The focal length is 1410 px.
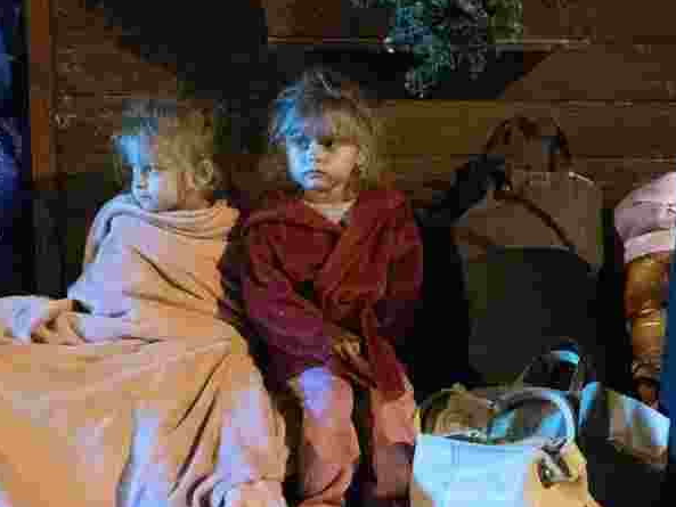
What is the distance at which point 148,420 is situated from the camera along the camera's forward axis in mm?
3433

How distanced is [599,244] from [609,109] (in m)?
0.62

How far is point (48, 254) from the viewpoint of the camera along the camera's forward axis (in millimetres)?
4338

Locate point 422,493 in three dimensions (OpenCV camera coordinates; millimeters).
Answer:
(199, 569, 3305)

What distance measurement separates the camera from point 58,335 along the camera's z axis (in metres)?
3.65

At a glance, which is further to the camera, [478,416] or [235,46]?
[235,46]

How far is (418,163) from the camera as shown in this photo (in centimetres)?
439

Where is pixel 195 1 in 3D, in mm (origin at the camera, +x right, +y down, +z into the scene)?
(-436, -772, 4358)

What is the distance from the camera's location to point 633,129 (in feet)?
14.5

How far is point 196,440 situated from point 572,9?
6.09ft

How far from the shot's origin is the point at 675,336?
3.53 meters

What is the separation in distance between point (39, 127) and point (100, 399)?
118 cm

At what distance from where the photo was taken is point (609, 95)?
4425 millimetres

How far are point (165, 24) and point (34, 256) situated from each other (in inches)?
32.4

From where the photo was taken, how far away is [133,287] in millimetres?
3695

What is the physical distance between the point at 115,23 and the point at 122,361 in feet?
4.20

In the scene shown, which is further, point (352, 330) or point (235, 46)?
point (235, 46)

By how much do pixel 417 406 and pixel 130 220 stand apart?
3.05 feet

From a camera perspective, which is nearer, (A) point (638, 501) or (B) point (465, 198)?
(A) point (638, 501)

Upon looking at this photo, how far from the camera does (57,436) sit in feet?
11.2

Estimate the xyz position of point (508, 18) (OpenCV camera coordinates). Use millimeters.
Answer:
(464, -636, 3827)
